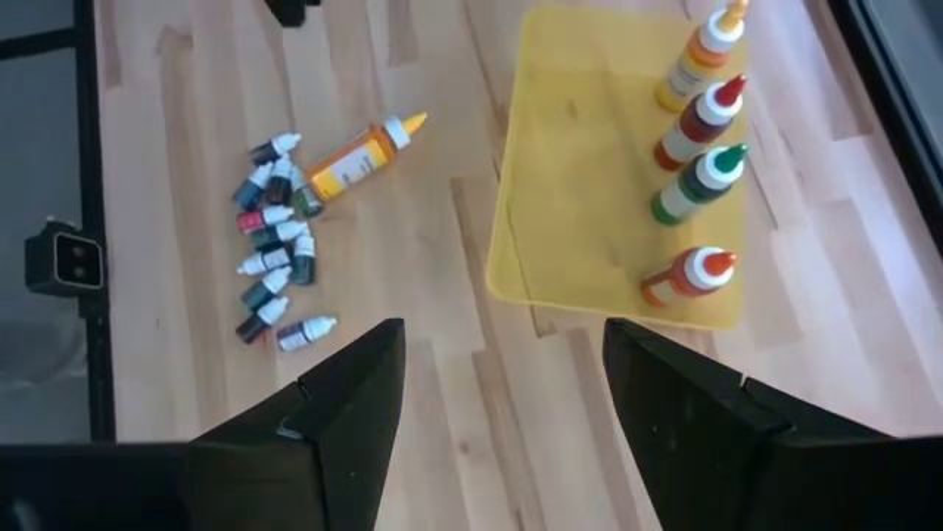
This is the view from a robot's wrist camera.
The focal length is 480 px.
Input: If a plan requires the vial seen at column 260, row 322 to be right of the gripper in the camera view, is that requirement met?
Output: no
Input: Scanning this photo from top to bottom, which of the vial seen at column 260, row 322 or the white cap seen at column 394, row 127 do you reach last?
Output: the vial
